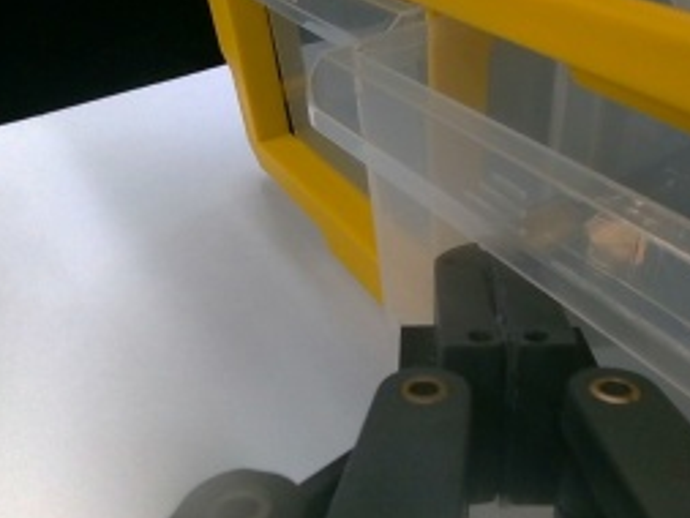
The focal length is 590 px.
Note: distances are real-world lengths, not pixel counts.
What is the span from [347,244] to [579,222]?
0.138 meters

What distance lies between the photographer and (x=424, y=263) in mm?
137

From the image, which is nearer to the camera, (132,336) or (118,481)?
(118,481)

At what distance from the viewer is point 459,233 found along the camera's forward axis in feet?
0.365

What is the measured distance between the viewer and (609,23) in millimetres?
89

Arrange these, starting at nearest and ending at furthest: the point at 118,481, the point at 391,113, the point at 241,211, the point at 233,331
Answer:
1. the point at 391,113
2. the point at 118,481
3. the point at 233,331
4. the point at 241,211

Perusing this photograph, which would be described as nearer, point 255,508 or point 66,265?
point 255,508

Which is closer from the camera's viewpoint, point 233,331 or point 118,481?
point 118,481

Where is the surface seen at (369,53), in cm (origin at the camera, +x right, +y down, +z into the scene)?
(0.5, -3.9, 11.1)

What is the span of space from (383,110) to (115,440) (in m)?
0.131

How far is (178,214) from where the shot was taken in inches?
10.70

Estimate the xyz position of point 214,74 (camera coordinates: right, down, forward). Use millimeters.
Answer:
(-81, -117, 389)

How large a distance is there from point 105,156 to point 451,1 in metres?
0.243

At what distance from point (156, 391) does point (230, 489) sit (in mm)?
143

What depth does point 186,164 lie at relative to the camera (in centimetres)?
30.4

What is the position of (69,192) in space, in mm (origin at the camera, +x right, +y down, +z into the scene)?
(-126, -31, 295)

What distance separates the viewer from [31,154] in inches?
12.97

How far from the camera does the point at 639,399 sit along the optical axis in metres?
0.066

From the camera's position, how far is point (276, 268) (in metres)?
0.234

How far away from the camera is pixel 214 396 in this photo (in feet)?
0.626

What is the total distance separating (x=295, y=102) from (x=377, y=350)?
0.116 m

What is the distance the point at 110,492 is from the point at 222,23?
0.574 ft

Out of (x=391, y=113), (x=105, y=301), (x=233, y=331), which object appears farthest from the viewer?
(x=105, y=301)
